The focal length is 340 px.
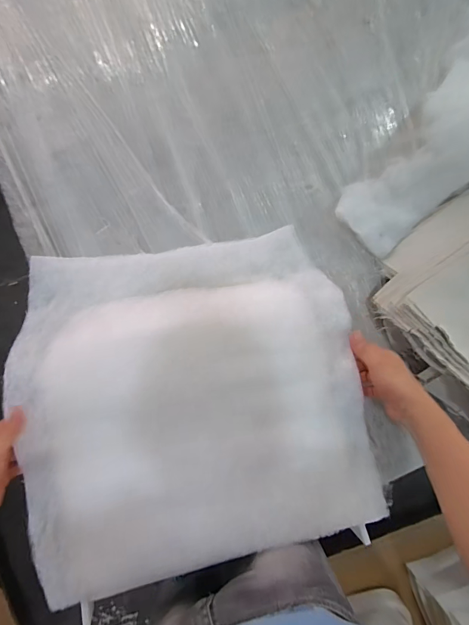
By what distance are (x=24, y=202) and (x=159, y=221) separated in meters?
0.240

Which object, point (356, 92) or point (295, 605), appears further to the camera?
point (356, 92)

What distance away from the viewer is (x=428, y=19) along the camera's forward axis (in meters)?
0.698

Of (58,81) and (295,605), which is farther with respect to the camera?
(58,81)

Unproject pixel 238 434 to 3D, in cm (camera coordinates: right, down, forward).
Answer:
(0.4, 19.1, 52.9)

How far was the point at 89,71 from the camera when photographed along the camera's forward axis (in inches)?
23.64

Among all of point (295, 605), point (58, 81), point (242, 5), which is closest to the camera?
point (295, 605)

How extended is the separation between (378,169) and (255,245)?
0.287m

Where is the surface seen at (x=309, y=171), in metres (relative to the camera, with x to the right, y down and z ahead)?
(0.141, -0.269, 0.654)

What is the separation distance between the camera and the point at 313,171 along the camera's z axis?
2.150 ft

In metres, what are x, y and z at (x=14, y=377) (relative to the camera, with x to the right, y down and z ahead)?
(-0.329, 0.097, 0.483)

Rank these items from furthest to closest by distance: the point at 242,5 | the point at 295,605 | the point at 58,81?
the point at 242,5 > the point at 58,81 > the point at 295,605

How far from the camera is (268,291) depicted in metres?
0.533

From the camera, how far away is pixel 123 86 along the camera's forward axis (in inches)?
24.07

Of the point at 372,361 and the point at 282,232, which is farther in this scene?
the point at 282,232

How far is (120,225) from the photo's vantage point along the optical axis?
0.594m

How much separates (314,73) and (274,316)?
1.613 feet

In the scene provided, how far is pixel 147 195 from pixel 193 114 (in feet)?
0.585

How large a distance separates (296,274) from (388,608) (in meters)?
1.168

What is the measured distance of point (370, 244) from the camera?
0.643m

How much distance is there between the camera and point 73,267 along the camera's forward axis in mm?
572

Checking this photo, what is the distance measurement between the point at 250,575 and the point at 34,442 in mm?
381

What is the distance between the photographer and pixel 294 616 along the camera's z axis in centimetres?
41.7
